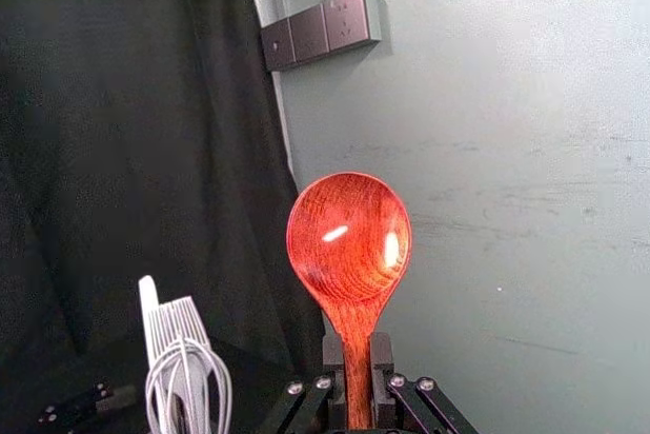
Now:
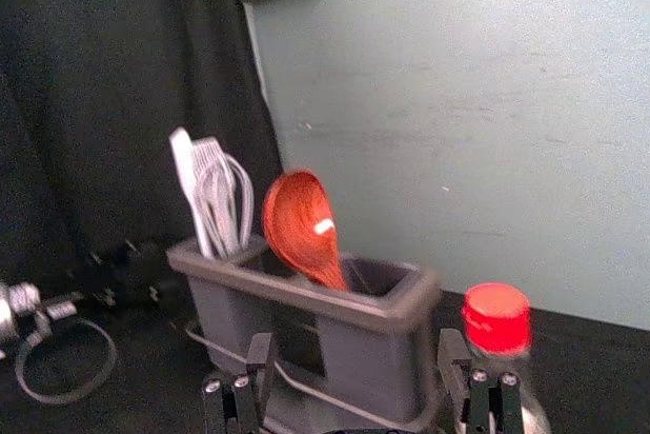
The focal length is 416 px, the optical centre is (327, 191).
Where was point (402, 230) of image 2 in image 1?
[445, 330]
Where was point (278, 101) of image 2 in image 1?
[305, 174]
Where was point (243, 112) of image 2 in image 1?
[267, 185]
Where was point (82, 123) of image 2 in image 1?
[90, 201]
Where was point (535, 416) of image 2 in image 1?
out of view
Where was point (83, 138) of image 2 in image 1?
[90, 217]
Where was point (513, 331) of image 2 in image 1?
out of view
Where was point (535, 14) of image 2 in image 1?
[615, 91]
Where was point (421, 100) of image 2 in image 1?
[469, 184]
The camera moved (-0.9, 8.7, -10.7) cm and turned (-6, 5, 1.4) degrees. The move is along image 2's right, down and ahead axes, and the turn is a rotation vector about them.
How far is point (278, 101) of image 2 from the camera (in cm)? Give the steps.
Match in image 1: (305, 174)
Lens distortion: small
With the camera's turn undone = (305, 174) rotated by (6, -5, -1.4) degrees = (267, 131)
Shift in y = 131 - 101 = 30 px
Pixels from centre = 131 - 191 = -60 px
Depth = (focal length * move down - pixels from centre * move ahead) / shift = (416 * 8.7 - (-60) * (-10.7)) / 30 = (3619.2 - 642) / 30 = 2977.2 / 30 = 99.2 cm
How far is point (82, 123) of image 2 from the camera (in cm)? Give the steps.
Match in image 1: (90, 201)
Lens distortion: small
With the camera's turn undone = (90, 201) rotated by (6, -5, -1.4) degrees = (38, 163)
Shift in x = 38 - 82 = -44 px
Pixels from centre = 38 - 327 = -289 px
Depth = (focal length * move right - pixels from centre * move ahead) / shift = (416 * (-0.9) - (-289) * (-10.7)) / (-44) = (-374.4 - 3092.3) / (-44) = -3466.7 / (-44) = 78.8 cm
